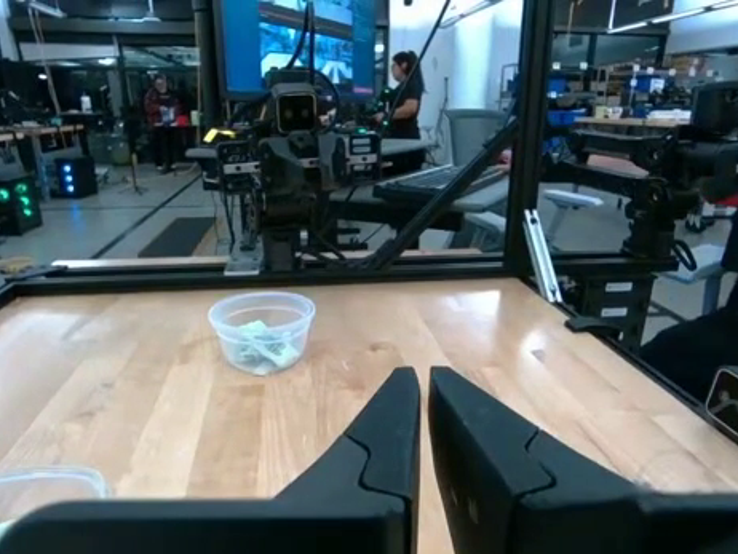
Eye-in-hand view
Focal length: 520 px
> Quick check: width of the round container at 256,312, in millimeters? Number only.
87
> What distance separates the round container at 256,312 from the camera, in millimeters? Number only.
570
